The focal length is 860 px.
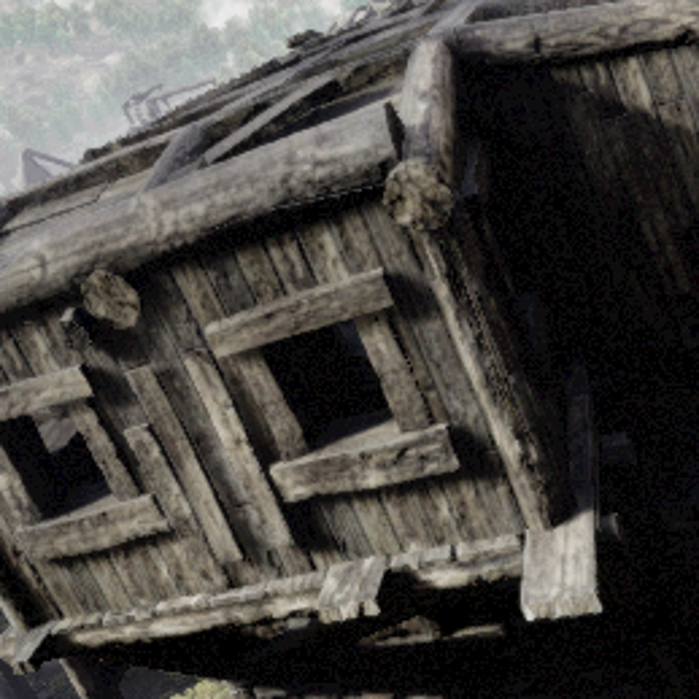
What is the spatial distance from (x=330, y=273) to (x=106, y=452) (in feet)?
7.60

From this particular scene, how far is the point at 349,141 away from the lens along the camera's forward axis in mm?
5163

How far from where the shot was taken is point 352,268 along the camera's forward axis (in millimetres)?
5525

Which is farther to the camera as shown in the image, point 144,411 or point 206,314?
point 144,411

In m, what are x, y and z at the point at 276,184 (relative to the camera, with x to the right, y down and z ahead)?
(-0.44, -1.03, 5.34)

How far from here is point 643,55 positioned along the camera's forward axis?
6683 millimetres

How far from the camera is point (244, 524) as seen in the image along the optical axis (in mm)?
6598

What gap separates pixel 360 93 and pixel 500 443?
320cm

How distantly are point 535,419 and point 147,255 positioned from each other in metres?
2.79

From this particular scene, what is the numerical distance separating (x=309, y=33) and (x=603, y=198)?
800cm

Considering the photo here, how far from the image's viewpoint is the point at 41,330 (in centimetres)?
630

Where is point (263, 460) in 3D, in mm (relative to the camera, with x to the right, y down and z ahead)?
(-608, 781, 6313)

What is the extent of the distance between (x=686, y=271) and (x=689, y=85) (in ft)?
5.16

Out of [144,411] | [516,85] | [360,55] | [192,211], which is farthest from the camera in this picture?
[360,55]

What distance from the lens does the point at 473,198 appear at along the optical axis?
226 inches

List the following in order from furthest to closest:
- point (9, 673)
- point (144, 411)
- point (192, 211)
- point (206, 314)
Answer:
1. point (9, 673)
2. point (144, 411)
3. point (206, 314)
4. point (192, 211)

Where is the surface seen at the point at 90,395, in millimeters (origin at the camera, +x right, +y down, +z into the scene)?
(-1845, 312, 6336)

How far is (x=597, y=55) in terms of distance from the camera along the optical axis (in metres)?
6.73

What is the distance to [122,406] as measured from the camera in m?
6.42

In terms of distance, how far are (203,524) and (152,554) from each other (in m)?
0.61

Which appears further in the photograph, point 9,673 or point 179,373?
point 9,673

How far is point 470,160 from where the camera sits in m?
6.42
